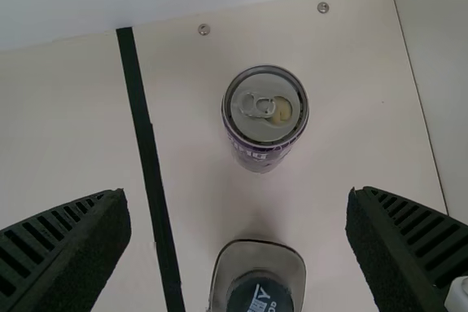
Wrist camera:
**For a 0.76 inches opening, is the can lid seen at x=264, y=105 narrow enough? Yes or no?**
no

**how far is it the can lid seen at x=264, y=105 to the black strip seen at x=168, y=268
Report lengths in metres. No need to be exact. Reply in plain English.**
A straight line from the can lid seen at x=264, y=105 to the black strip seen at x=168, y=268 would be 0.22 metres long.

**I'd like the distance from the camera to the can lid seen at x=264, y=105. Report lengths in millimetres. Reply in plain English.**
The can lid seen at x=264, y=105 sits 202 millimetres from the camera.

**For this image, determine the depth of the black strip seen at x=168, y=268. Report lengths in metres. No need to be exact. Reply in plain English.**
Seen from the camera, the black strip seen at x=168, y=268 lies at a depth of 0.34 metres.

